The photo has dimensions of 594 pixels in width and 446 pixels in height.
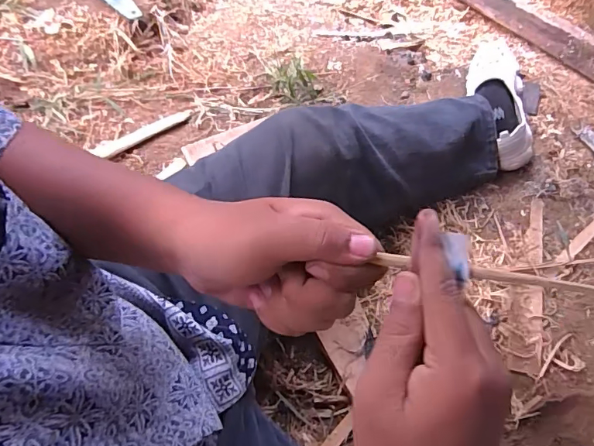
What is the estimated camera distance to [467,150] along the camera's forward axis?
742 mm

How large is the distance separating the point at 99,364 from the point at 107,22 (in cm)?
86.7

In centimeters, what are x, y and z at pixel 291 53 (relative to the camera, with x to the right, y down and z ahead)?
(-0.4, -39.9, 106.8)

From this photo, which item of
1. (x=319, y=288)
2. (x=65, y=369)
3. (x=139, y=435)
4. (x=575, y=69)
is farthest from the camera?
(x=575, y=69)

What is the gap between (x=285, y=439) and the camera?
513 mm

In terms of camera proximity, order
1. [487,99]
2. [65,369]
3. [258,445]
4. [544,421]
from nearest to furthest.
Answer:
1. [65,369]
2. [258,445]
3. [544,421]
4. [487,99]

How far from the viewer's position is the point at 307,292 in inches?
10.08

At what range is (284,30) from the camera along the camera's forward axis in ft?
3.791

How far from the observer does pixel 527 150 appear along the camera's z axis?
0.771 metres

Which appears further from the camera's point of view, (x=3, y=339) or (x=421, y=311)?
(x=3, y=339)

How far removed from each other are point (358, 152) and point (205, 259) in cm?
41.0

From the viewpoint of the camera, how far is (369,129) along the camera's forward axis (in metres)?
0.657

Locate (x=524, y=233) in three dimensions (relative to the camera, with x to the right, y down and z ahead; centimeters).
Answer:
(41.8, 1.9, 76.8)

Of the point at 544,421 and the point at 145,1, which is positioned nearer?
the point at 544,421

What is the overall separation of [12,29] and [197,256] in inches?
37.44

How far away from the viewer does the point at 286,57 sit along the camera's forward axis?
3.472ft

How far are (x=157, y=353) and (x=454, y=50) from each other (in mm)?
1018

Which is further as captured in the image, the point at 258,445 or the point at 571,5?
the point at 571,5

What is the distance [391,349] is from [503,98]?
0.717 m

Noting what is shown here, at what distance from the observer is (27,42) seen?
0.971 meters

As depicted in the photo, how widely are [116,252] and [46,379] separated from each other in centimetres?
9.0

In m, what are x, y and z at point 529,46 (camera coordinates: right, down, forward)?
(0.567, -0.432, 1.009)

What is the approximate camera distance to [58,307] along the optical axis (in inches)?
13.16
